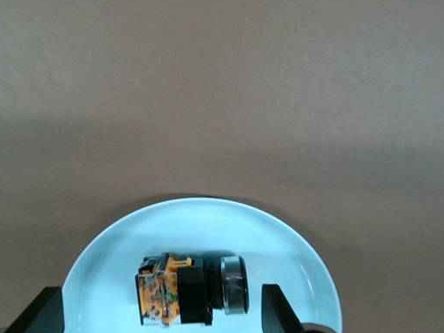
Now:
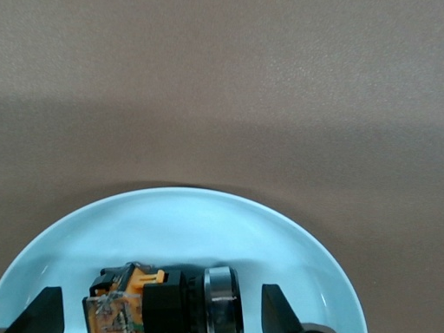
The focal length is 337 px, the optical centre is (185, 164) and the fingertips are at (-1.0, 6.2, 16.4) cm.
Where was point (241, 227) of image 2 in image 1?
[247, 227]
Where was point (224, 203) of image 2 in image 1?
[235, 209]
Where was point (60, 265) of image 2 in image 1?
[113, 255]
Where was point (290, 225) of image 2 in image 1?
[282, 225]
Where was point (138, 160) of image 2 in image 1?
[172, 177]
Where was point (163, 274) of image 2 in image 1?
[191, 260]
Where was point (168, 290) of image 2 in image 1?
[195, 270]
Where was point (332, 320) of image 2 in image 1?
[315, 301]
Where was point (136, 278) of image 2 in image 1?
[171, 263]
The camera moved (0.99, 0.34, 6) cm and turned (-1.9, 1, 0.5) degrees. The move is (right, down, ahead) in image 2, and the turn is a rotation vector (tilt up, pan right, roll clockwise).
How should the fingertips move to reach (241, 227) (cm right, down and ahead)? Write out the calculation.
In image 1: (247, 227)
Lens distortion: small
With the camera's turn undone = (247, 227) rotated by (1.9, -1, -0.5) degrees = (241, 215)
Disparity in y = 215 − 227 = -12 px
Pixels from centre = 215 − 164 = 51 px
Depth = (focal length × move down − pixels from centre × move ahead) / disparity = (337 × 0.34 − 51 × 6) / (-12) = (114.58 − 306) / (-12) = -191.42 / (-12) = 16.0 cm
Right of the camera = (x − centre x) × depth / focal length = (241 − 185) × 16.0 / 337 = 2.7 cm
Down from the camera = (y − centre y) × depth / focal length = (227 − 164) × 16.0 / 337 = 3.0 cm
Offset = (right, down, depth) − fingertips = (2.7, 3.0, 16.0) − (-1.0, 6.2, 16.4) = (3.7, -3.2, -0.4) cm
Is that point where the fingertips would close? no
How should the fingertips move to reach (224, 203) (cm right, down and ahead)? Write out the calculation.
In image 1: (235, 209)
Lens distortion: small
With the camera's turn undone = (235, 209) rotated by (1.9, -1, -0.5) degrees = (229, 197)
Disparity in y = 197 − 203 = -6 px, too small to triangulate
Depth by eye ≈ 15.4 cm
Right of the camera = (x − centre x) × depth / focal length = (224 − 185) × 15.4 / 337 = 1.8 cm
Down from the camera = (y − centre y) × depth / focal length = (203 − 164) × 15.4 / 337 = 1.8 cm
Offset = (right, down, depth) − fingertips = (1.8, 1.8, 15.4) − (-1.0, 6.2, 16.4) = (2.8, -4.4, -1.0) cm
Is that point where the fingertips would close? no
